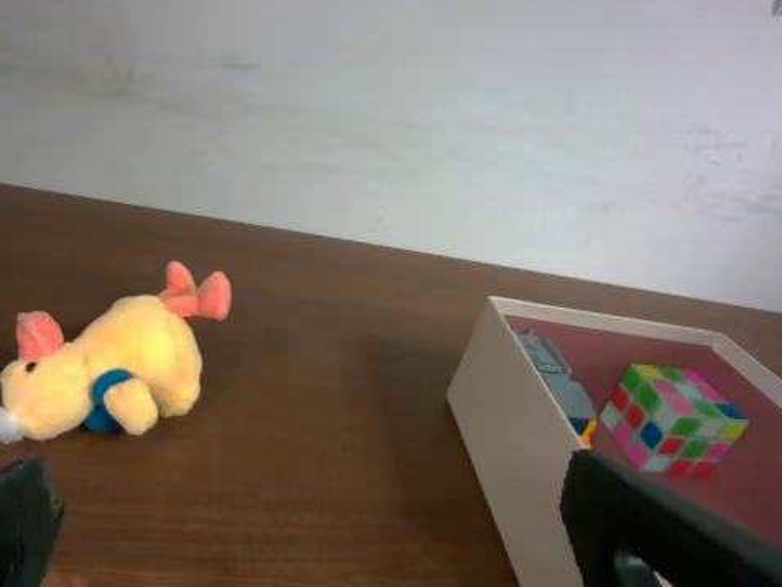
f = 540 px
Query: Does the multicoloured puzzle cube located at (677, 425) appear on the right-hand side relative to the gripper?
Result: Yes.
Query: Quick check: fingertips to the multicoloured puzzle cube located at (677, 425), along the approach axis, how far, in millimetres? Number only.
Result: 212
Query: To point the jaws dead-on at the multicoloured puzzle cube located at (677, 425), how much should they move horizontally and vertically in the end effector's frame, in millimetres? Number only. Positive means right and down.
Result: 245, 166
